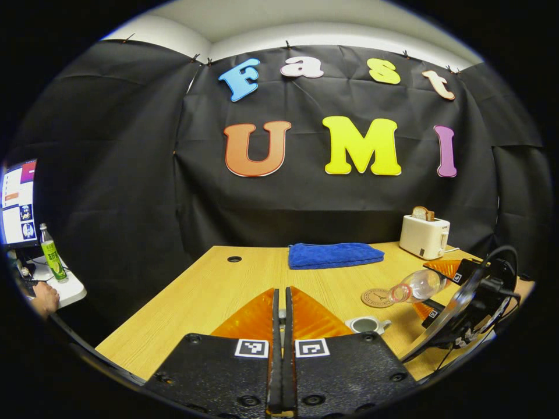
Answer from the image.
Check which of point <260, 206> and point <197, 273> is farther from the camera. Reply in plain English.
Of the two, point <260, 206> and point <197, 273>, the farther is point <260, 206>.
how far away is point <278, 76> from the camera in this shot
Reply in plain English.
The camera is separated from point <278, 76> by 727 millimeters.
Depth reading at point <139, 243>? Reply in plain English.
The camera sees point <139, 243> at a depth of 587 millimeters.
